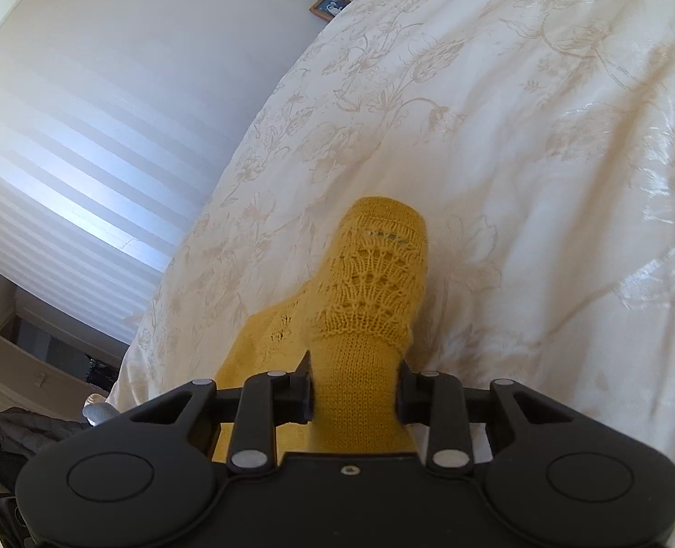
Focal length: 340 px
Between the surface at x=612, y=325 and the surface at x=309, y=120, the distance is 46.2 centimeters.
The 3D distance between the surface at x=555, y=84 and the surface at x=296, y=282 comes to 27.0 centimeters.
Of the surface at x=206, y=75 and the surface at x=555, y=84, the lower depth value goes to the surface at x=555, y=84.
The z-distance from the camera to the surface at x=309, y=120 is 46.5 centimeters.
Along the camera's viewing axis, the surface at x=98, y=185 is 110.7 centimeters out.
